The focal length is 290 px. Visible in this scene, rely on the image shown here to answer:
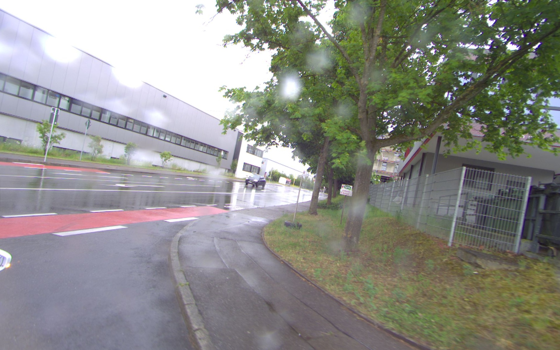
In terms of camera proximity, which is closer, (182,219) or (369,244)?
(369,244)

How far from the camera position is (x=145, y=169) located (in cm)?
2727

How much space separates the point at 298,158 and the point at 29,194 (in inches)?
474

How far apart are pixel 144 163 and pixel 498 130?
103ft

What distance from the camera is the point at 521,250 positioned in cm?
521

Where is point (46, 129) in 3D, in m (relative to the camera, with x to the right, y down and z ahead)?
(-16.96, -3.70, 20.80)

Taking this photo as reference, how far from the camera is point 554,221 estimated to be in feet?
15.9

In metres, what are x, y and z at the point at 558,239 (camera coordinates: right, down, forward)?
(4.26, 0.84, 4.43)

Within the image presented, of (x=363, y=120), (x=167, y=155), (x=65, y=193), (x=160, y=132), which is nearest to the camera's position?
(x=363, y=120)

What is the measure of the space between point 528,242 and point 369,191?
2.90 m

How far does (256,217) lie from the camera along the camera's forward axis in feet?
38.5

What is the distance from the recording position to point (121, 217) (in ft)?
25.6

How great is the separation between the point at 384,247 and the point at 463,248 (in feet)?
5.73

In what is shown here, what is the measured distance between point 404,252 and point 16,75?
31249mm

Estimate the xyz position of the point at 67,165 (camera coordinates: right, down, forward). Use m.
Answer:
(-13.49, -1.03, 18.15)

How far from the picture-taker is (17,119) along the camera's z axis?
2400 cm

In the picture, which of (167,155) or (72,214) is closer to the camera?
(72,214)

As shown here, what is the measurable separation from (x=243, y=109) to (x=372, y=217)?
25.9 ft

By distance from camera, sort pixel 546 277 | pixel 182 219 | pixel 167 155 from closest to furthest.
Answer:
pixel 546 277 < pixel 182 219 < pixel 167 155

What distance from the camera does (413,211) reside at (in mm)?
8819

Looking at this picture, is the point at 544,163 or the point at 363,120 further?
the point at 544,163

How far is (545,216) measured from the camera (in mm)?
5037

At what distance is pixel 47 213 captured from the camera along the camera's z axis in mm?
6765
